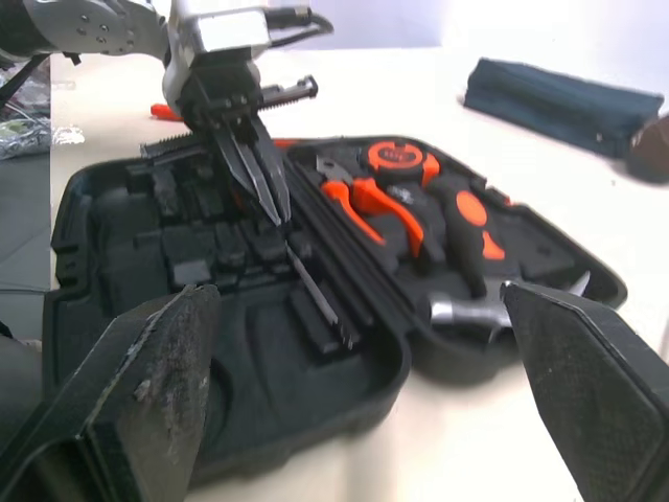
Query: If I'm looking through this camera, how far away is pixel [257, 310], in cm? Just the number.
Result: 21.4
Query: So how far away from us is pixel [256, 152] in this picture, in cm? Just the number.
Result: 25.7
Query: What's the camera's distance to pixel [201, 373], in cm? Just the number.
Result: 8.4
Query: I'd like the distance from the camera to pixel [63, 33]. (Unit: cm) Just the number.
Result: 28.1
